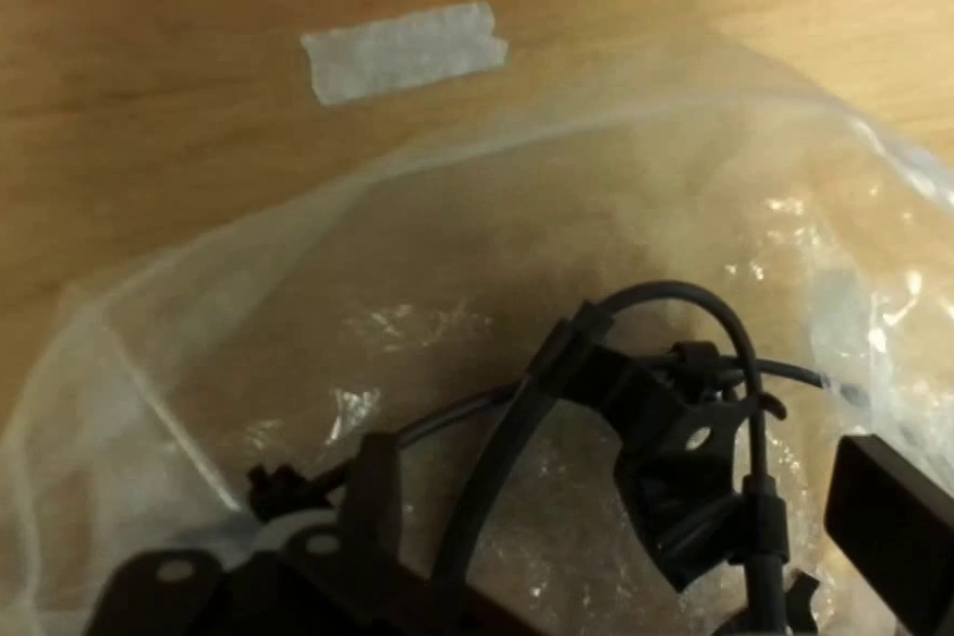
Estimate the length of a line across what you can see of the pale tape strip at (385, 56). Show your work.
Actual size ≈ 4.4 cm
Endpoints: (310, 72), (495, 34)
Size in pixels = √((495 - 310)² + (72 - 34)²) = 189 px
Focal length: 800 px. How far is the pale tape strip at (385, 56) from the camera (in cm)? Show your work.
Depth = focal length × actual size / size in pixels = 800 × 4.4 / 189 = 18.6 cm
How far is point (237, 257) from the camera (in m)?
0.169
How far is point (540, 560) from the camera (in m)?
0.210
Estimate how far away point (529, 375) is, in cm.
18.9
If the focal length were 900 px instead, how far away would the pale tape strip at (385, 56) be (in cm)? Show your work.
Depth = focal length × actual size / size in pixels = 900 × 4.4 / 189 = 21.0 cm
